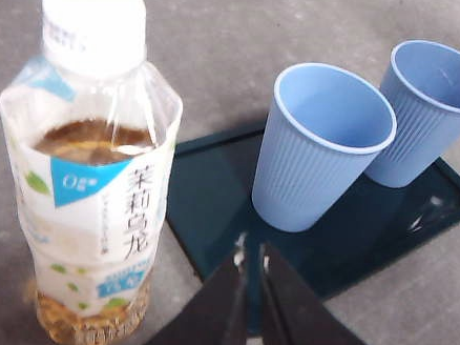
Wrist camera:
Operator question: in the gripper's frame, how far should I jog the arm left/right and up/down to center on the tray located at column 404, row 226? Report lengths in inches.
Shift 4.9 inches to the right and 5.2 inches down.
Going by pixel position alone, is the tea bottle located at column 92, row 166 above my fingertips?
Yes.
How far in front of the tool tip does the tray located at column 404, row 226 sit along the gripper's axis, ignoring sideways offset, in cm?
Around 24.6 centimetres to go.
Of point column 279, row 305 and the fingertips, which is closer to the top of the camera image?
The fingertips are nearer the top of the camera image than point column 279, row 305.
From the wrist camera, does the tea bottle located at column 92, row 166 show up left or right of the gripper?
It's left for the tea bottle located at column 92, row 166.
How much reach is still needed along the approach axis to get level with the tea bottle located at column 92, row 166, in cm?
The tea bottle located at column 92, row 166: 3.8 centimetres.
